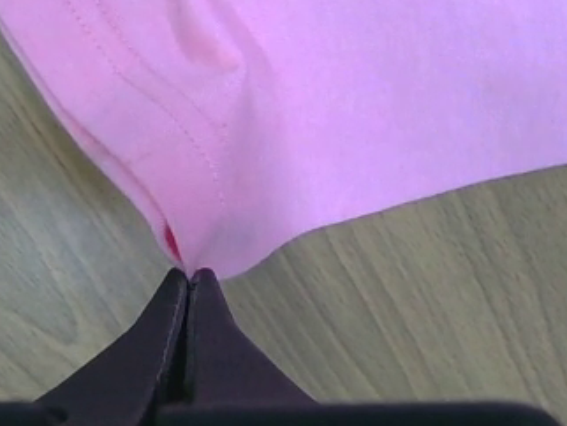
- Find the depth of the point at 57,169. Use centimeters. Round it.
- 19 cm
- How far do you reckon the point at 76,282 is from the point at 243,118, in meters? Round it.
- 0.07 m
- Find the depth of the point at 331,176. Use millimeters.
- 206 mm
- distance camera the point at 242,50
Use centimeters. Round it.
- 19 cm
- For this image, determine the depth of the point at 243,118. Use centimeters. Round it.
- 19 cm
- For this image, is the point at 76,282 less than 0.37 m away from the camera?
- yes
